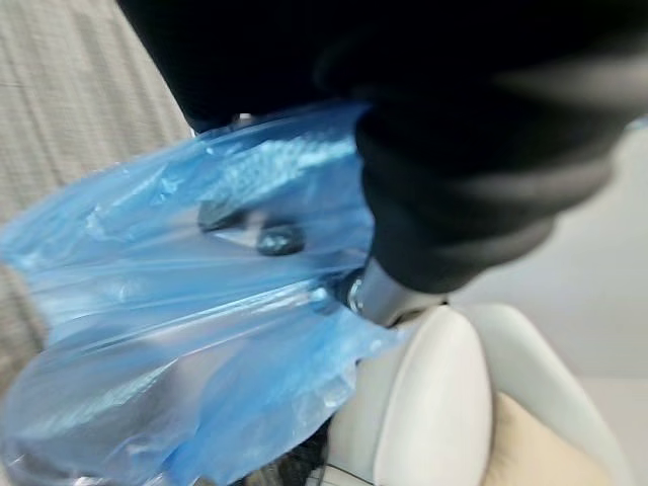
Based on this photo, what's the distance between the surface at (x=497, y=321) and the surface at (x=254, y=128)? Reply in plain English.
The segment joining the surface at (x=497, y=321) and the surface at (x=254, y=128) has a length of 43.7 inches.
how far between the surface at (x=515, y=198) and the surface at (x=25, y=353)
Reply in plain English.
The direct distance between the surface at (x=515, y=198) and the surface at (x=25, y=353) works out to 26.2 inches.
camera to the surface at (x=515, y=198) distance pls
Reply in plain English.
The distance between the lens and the surface at (x=515, y=198) is 1.6 inches.
What's the z-distance of the surface at (x=79, y=469) from the camera? Reply in plain English.
Along the camera's viewing axis, the surface at (x=79, y=469) is 4.4 inches out.
Is the surface at (x=25, y=353) nearer to the point the photo was taken from than the surface at (x=254, y=128)?
nope
What is the distance between the camera and the surface at (x=497, y=321)? Reply in plain English.
Looking through the camera, the surface at (x=497, y=321) is about 40.1 inches away.
I'd like the distance from the camera to the surface at (x=104, y=436). Reply in plain English.
The estimated depth of the surface at (x=104, y=436) from the camera is 4.4 inches.
How far is the surface at (x=331, y=301) from me, looking through this camera? Reply in plain English.
Along the camera's viewing axis, the surface at (x=331, y=301) is 4.0 inches out.
